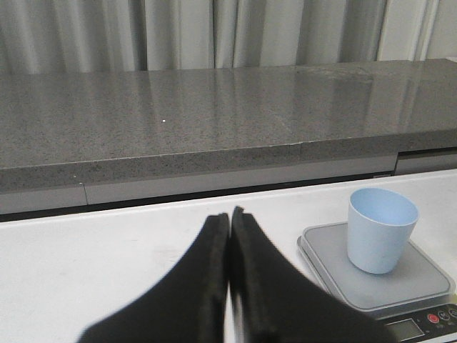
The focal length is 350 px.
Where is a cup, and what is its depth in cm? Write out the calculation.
Pixel: (375, 234)
Opposite edges: (379, 273), (385, 189)
Size in pixels = √((385 - 379)² + (273 - 189)²) = 84 px
Physical size ≈ 9.8 cm
Depth = focal length × physical size / size in pixels = 350 × 9.8 / 84 = 40.8 cm
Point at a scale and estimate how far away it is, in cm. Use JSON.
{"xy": [411, 298], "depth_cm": 39.0}
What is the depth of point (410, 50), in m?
1.28
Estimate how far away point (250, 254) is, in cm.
9.0
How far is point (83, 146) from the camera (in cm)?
59.9
